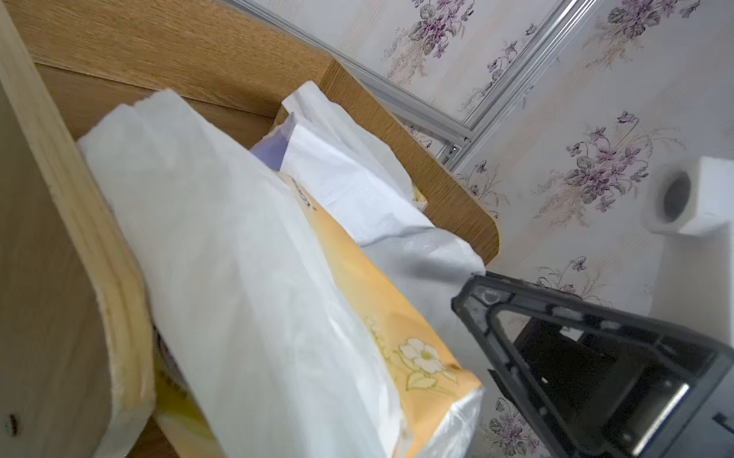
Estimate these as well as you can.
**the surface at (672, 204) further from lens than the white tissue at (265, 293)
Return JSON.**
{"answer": true}

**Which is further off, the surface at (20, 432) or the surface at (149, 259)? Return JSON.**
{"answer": "surface at (20, 432)"}

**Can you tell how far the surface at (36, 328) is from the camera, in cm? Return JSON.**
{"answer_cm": 10.0}

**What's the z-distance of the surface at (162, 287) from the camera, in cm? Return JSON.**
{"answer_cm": 8.5}

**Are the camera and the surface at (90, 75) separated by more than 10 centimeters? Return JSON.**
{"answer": true}

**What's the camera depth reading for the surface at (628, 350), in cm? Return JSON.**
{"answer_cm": 15.6}

